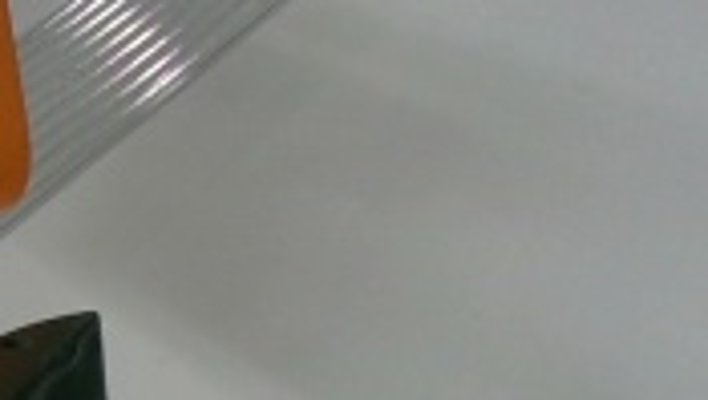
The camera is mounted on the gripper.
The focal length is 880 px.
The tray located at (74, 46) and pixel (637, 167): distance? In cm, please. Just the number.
23.2
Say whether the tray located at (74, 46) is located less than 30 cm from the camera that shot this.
Nope
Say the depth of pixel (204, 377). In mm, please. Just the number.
245
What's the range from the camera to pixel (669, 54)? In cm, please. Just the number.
29.5
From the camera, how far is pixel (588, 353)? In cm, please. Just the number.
22.4
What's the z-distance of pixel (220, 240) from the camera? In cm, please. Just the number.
28.0
